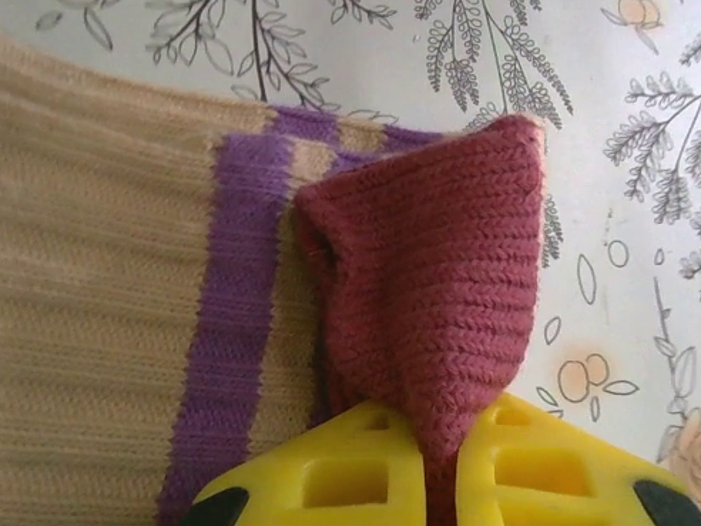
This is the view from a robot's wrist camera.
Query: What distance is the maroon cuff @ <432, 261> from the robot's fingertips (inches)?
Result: 1.2
